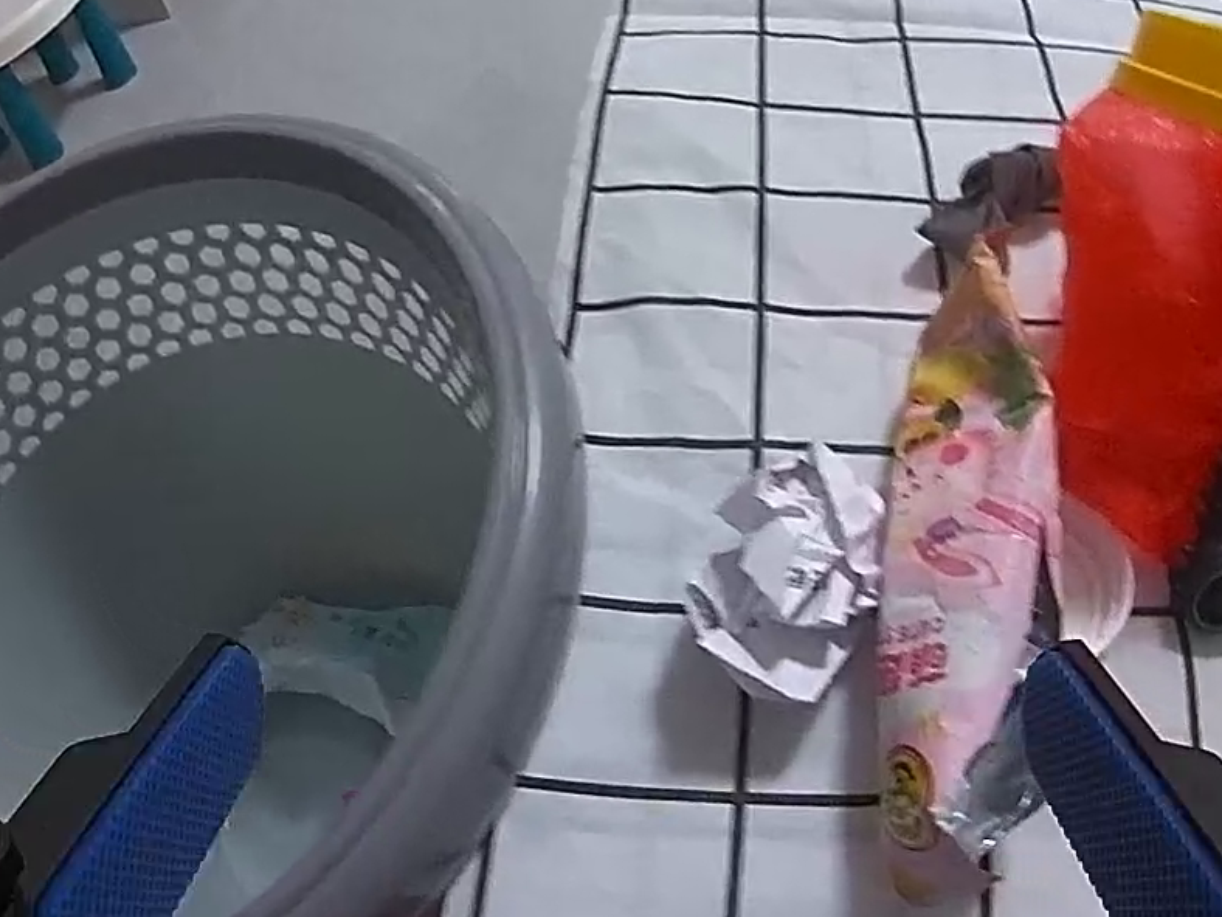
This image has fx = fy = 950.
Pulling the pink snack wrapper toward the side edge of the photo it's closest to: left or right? right
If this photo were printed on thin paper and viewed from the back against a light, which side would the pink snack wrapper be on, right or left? left
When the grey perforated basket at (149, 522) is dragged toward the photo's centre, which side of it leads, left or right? right
